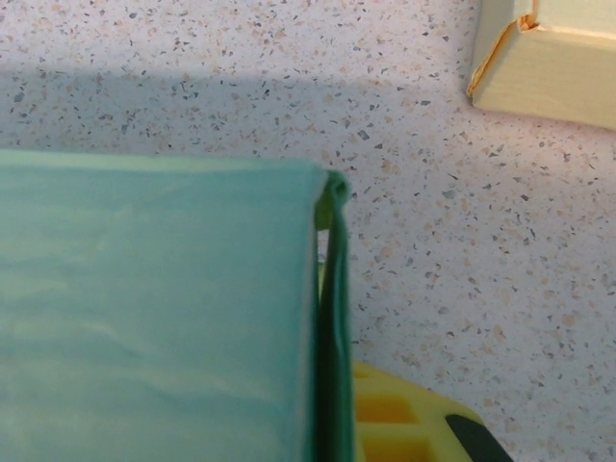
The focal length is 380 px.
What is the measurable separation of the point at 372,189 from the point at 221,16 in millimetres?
105

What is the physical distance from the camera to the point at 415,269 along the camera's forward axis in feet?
0.449

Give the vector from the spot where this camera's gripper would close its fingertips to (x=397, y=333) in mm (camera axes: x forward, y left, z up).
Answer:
(39, -29, 0)

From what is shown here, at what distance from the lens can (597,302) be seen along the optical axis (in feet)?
0.424

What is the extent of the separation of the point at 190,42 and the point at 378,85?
0.086 metres

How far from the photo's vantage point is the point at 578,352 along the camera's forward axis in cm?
12.6

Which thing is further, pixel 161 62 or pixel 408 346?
pixel 161 62

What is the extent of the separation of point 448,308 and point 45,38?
8.31 inches

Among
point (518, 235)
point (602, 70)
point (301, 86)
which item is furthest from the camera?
point (301, 86)

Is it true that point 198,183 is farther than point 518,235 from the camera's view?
Yes

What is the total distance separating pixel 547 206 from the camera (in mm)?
138

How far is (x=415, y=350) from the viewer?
131mm

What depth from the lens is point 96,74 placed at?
0.166 metres

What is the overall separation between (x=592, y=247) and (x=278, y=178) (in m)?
0.119

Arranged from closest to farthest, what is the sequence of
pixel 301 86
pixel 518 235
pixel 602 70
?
1. pixel 602 70
2. pixel 518 235
3. pixel 301 86

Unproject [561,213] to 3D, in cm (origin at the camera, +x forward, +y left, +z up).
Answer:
(13.7, -9.2, 0.8)

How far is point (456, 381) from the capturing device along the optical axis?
12.7cm

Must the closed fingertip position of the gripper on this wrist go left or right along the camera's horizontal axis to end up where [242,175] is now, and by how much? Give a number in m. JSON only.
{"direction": "left", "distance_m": 0.030}

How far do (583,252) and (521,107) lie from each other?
0.057m

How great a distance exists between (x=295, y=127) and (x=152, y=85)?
67mm

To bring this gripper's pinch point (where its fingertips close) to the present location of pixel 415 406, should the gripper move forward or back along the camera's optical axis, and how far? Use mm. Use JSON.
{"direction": "back", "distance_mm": 27}

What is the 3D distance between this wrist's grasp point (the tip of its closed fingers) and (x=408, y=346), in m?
0.051

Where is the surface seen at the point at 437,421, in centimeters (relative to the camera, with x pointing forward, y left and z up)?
(6.1, -2.1, -3.0)

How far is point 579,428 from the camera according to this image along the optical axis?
12.1cm

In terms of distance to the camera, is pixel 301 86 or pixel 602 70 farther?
pixel 301 86

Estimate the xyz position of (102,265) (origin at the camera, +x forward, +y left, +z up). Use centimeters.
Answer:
(14.5, 8.0, -1.2)

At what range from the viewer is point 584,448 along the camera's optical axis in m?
0.120
